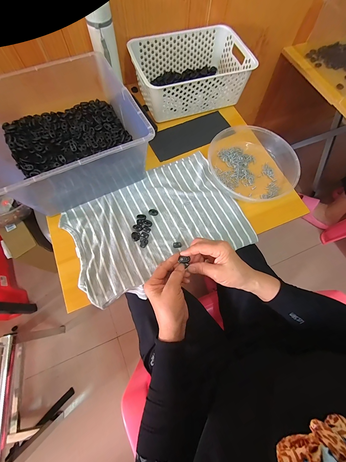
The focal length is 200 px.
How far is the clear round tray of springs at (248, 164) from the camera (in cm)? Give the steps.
Edges: (208, 164), (300, 165)
Actual size ≈ 23.7 cm
Apparent size = sqrt((300 - 208)^2 + (165 - 164)^2) = 92 px
Depth = focal length * actual size / apparent size = 200 * 23.7 / 92 = 51.5 cm
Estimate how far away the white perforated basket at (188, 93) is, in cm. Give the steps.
Edges: (138, 85), (255, 57)
Actual size ≈ 34.6 cm
Apparent size = sqrt((255 - 138)^2 + (85 - 57)^2) = 120 px
Depth = focal length * actual size / apparent size = 200 * 34.6 / 120 = 57.7 cm
